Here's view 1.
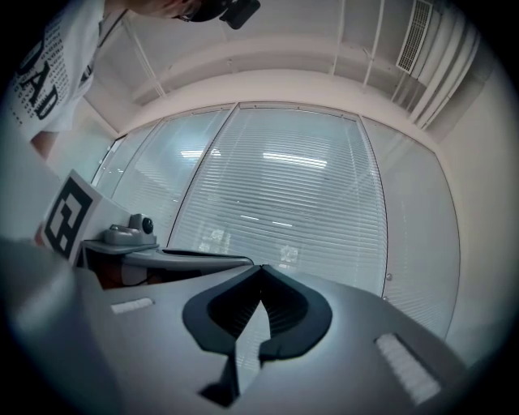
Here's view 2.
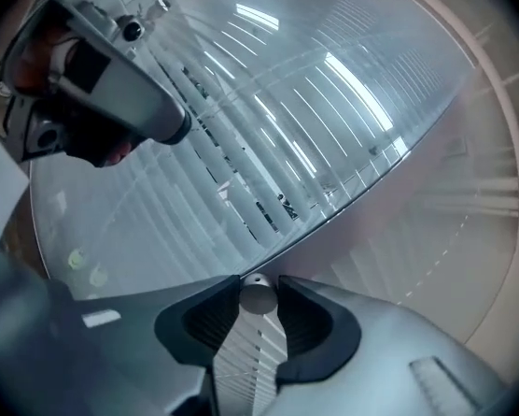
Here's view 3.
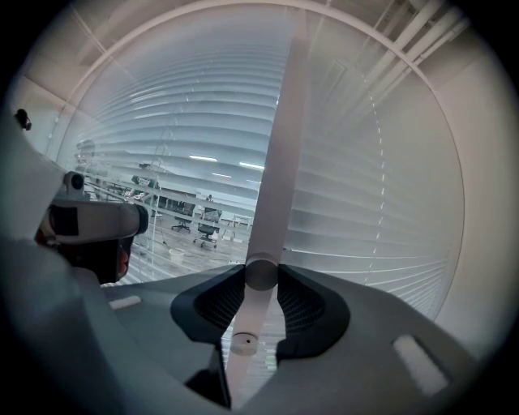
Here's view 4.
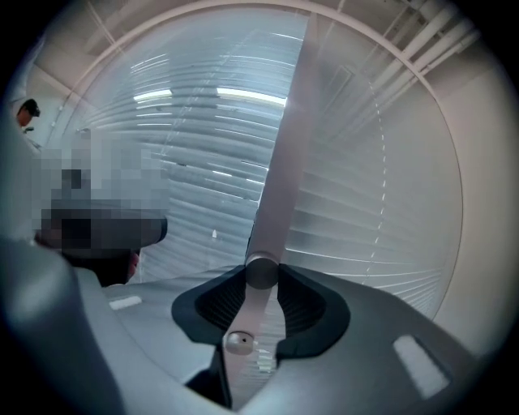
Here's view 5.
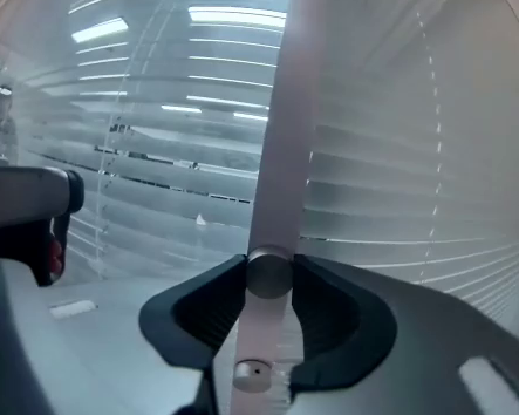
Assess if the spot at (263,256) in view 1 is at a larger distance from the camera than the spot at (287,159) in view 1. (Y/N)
N
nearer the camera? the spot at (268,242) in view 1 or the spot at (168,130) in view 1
The spot at (268,242) in view 1
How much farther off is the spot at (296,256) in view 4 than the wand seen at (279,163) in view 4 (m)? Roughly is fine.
About 0.06 meters
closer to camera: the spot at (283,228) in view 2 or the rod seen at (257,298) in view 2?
The rod seen at (257,298) in view 2
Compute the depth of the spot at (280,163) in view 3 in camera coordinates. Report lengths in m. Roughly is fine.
About 0.11 meters
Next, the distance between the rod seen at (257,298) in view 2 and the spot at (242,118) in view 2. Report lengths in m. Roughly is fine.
About 0.17 meters
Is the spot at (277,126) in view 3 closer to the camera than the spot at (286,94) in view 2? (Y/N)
Y
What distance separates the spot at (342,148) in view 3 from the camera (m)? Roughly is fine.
About 0.15 meters
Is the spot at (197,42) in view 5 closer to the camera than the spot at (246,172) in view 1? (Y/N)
Y
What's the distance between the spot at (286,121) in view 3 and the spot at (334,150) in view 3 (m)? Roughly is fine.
About 0.09 meters
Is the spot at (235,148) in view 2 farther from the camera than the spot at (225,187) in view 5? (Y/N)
N
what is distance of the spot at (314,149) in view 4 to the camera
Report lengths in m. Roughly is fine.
About 0.16 meters
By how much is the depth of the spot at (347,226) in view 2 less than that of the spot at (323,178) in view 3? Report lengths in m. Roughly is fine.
0.05 meters
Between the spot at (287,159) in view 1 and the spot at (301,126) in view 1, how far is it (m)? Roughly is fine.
About 0.38 meters
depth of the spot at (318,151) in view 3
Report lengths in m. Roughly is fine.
About 0.15 meters
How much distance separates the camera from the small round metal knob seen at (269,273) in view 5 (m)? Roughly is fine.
About 0.11 meters
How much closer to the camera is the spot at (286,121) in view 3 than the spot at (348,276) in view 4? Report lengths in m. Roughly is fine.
0.05 meters
